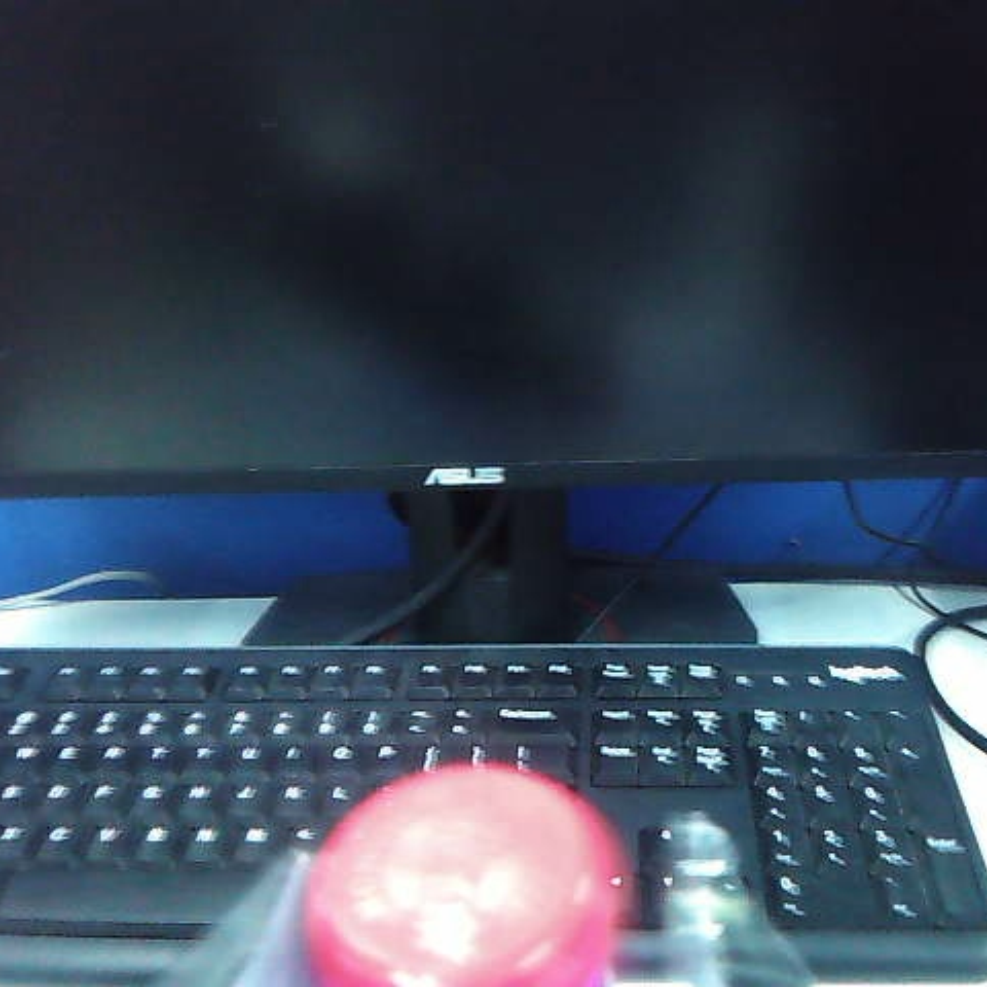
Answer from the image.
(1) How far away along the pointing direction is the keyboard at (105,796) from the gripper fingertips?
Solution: 18.9 centimetres
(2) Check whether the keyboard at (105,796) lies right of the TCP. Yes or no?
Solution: no
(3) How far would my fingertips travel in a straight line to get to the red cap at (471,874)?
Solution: 0.4 centimetres
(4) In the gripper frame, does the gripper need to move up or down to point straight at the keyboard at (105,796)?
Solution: down
